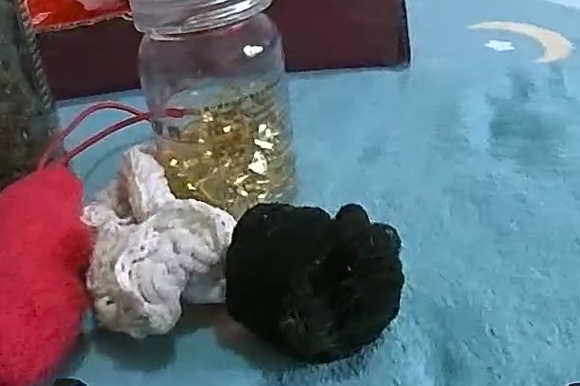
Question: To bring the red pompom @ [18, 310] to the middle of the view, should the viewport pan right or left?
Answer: left

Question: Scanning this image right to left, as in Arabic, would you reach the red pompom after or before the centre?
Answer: after

